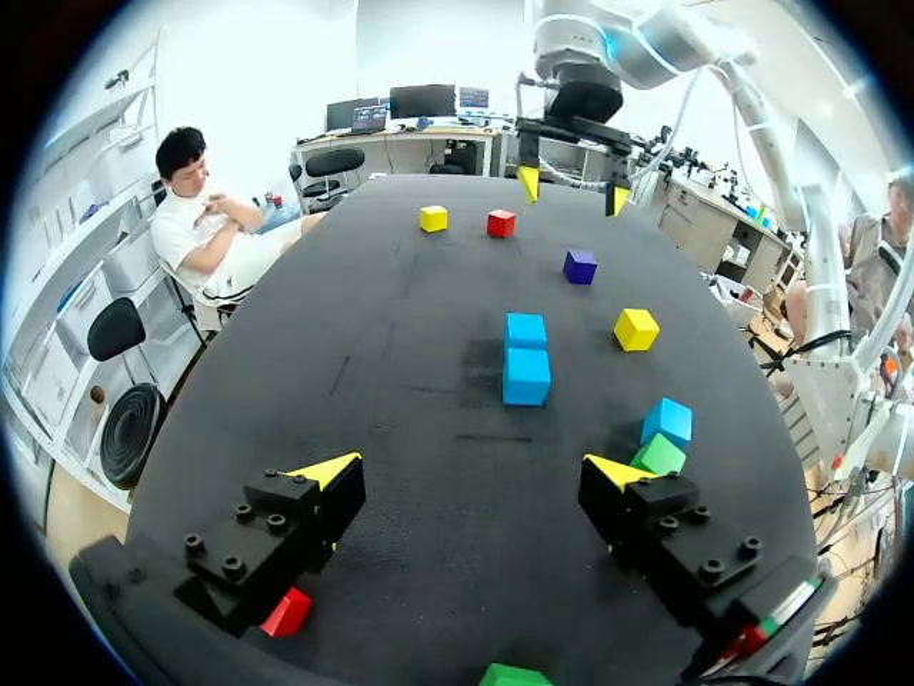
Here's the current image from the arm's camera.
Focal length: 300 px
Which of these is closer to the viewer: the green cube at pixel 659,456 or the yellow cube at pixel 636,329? green cube
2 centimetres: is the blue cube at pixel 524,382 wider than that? Yes
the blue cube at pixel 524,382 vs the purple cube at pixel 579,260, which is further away purple cube
